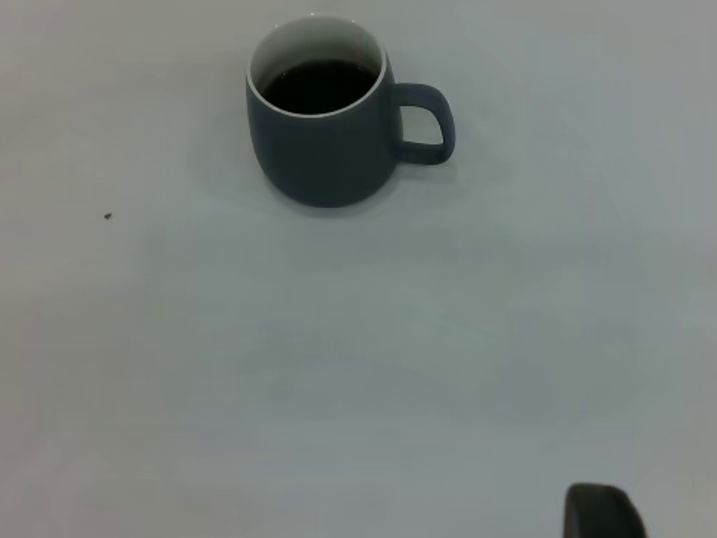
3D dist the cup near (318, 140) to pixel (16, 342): 7.4 inches
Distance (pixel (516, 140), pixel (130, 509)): 11.6 inches
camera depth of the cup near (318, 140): 18.5 inches
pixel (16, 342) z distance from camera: 18.7 inches
